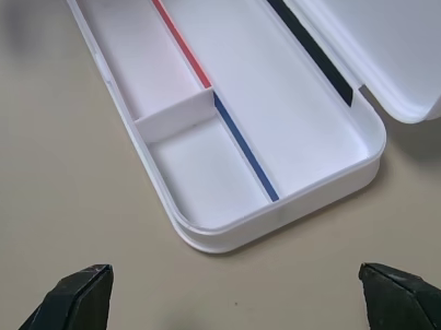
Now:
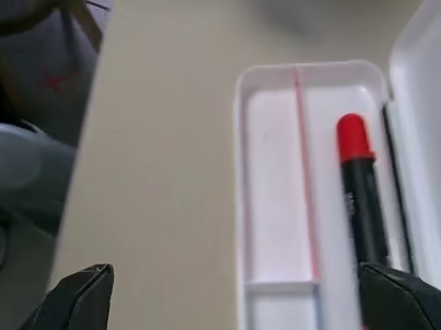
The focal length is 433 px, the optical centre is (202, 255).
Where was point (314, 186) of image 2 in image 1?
[169, 12]
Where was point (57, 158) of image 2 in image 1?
out of view
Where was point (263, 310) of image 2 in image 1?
[164, 143]
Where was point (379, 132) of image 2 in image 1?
out of view
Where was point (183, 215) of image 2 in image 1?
[42, 101]
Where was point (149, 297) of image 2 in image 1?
[33, 193]
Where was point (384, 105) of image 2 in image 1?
out of view
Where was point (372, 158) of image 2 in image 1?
out of view
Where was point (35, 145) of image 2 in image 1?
out of view
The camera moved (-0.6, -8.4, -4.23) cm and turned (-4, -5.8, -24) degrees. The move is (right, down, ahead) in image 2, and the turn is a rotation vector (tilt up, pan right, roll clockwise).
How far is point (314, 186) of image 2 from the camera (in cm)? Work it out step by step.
Match in image 1: (169, 12)
Lens distortion: small
With the camera's turn undone = (169, 12) rotated by (4, 5.8, 24) degrees = (325, -14)
Shift in y = -14 - 186 = -200 px
Pixels from centre = -14 - 255 = -269 px
Depth = (focal length * move down - pixels from centre * move ahead) / shift = (433 * (-8.4) - (-269) * (-4.23)) / (-200) = (-3637.2 - 1137.87) / (-200) = -4775.07 / (-200) = 23.9 cm
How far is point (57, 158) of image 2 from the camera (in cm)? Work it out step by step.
Match in image 1: out of view, so can't triangulate
Depth: about 44.1 cm
